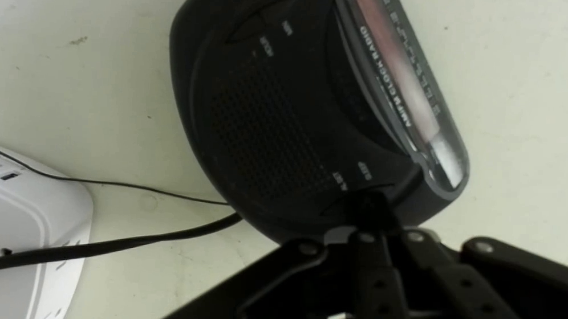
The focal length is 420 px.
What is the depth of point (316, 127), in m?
0.160
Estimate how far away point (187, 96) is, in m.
0.165
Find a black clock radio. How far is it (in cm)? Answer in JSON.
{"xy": [269, 109], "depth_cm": 16.0}
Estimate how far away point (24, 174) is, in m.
0.209
